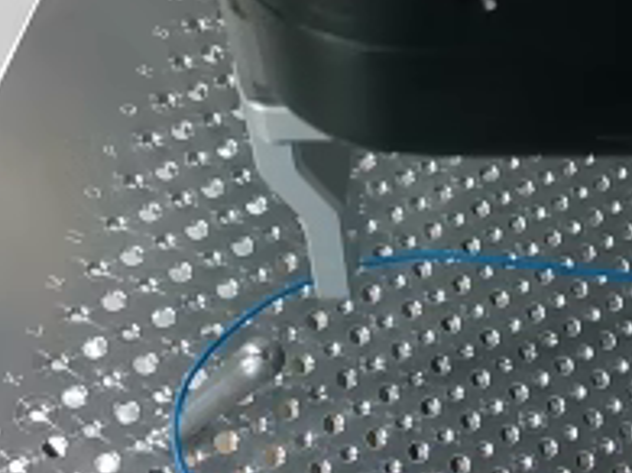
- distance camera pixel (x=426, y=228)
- 45.5 cm, roughly.
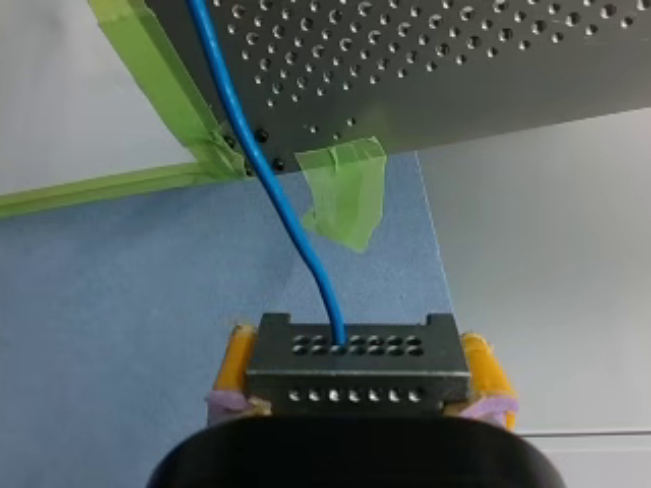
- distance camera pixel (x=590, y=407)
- 72.3 cm, roughly.
